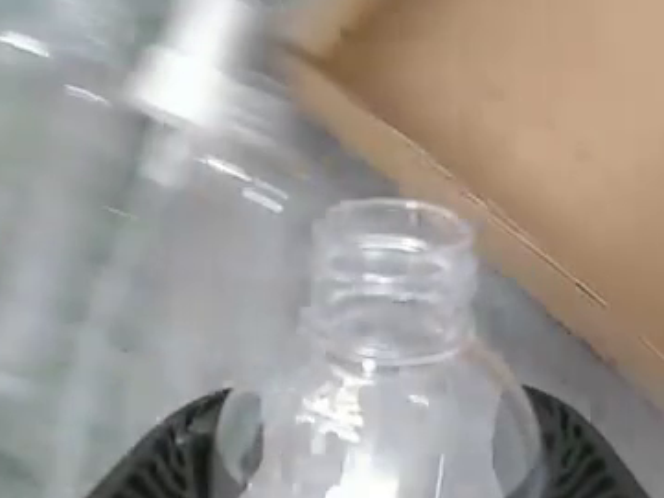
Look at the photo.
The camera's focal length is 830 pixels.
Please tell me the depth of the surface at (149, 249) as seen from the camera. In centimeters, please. 25.6 cm
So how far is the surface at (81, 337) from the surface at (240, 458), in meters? 0.153 m
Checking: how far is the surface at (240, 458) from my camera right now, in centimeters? 11.2 cm
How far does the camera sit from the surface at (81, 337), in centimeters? 25.3 cm
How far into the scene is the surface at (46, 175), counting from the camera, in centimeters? 25.1 cm
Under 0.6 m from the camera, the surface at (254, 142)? yep
